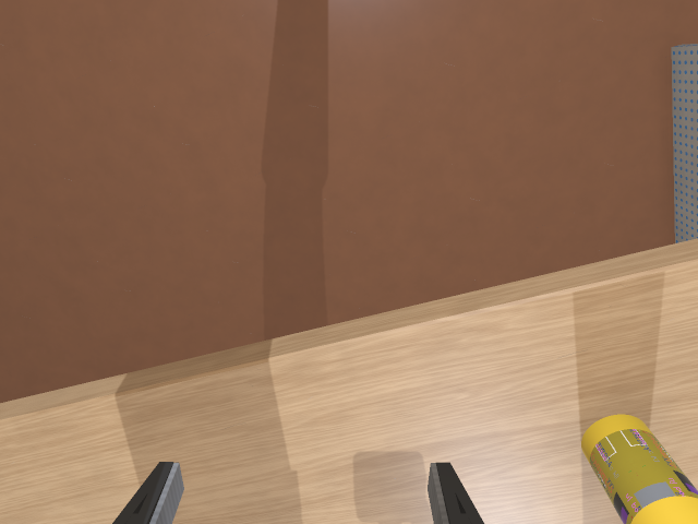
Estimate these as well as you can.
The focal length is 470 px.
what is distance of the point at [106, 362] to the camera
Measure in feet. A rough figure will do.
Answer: 5 ft.
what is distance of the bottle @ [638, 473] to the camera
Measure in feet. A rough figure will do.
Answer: 1 ft.
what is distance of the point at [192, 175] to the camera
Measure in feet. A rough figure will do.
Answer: 4 ft.
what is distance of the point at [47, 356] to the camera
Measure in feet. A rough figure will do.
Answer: 5 ft.
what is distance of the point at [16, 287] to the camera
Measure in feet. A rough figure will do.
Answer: 4 ft.
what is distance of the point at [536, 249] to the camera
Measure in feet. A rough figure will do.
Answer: 4 ft.
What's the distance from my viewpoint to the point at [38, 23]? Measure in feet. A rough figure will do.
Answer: 3 ft.
